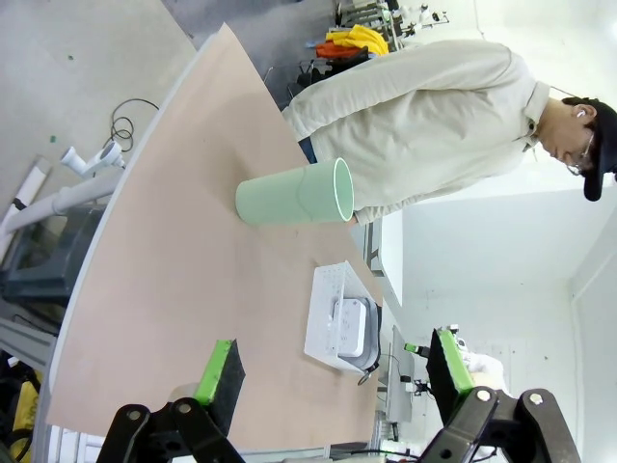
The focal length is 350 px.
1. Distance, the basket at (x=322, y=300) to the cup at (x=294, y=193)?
12.7 in
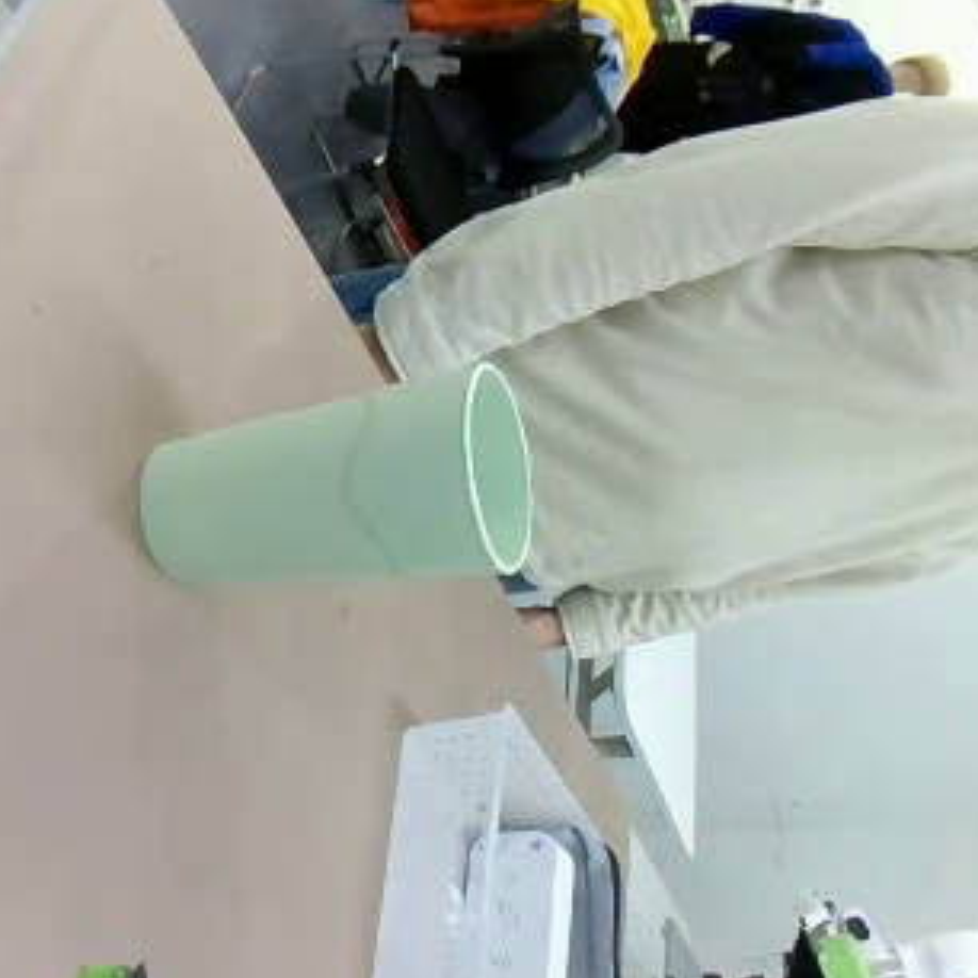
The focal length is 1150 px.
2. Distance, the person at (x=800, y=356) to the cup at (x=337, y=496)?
20.6 in
